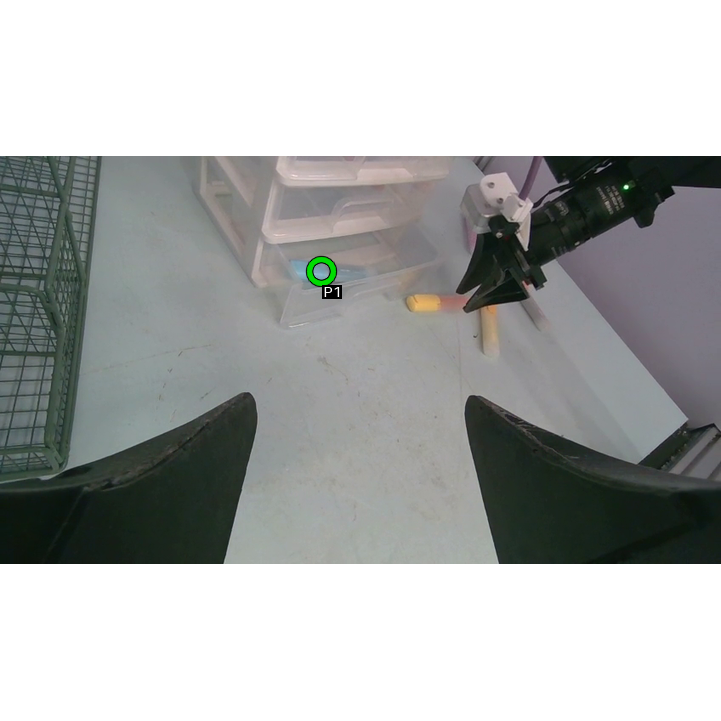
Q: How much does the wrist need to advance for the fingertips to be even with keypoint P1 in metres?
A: 0.268 m.
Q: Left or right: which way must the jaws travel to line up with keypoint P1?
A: Left.
